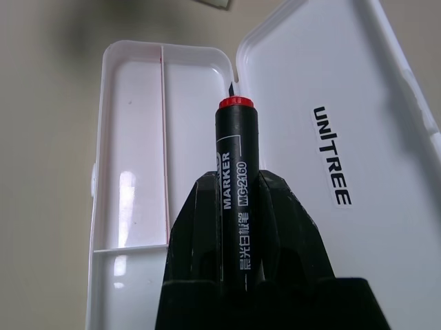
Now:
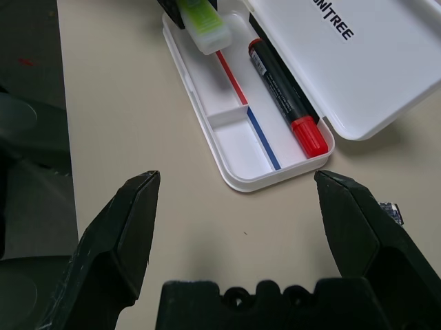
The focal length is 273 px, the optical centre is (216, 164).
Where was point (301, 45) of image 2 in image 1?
[279, 167]
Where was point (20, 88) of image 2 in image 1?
out of view
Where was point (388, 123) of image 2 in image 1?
out of view
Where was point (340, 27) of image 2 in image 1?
[336, 179]
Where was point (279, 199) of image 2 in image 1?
out of view
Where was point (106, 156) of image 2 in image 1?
out of view
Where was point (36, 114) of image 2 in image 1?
out of view
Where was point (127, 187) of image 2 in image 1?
on the gripper
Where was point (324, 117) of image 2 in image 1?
hidden
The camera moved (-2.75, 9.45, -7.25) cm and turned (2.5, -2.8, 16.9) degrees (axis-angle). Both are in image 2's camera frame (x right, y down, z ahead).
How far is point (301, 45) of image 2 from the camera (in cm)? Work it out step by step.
Same point in image 1: (279, 167)
Lens distortion: small
Corrected for the turn = (279, 167) rotated by (-2.5, 2.8, -16.9) degrees = (293, 158)
Parallax in y = 158 - 45 = 113 px
Pixels from centre = 158 - 164 = -6 px
Depth = (focal length * move down - pixels from centre * move ahead) / parallax = (273 * 9.45 - (-6) * (-7.25)) / 113 = (2579.85 - 43.5) / 113 = 2536.35 / 113 = 22.4 cm
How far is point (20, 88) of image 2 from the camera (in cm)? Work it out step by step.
Same point in image 1: out of view, so can't triangulate
Estimated depth: about 103.9 cm
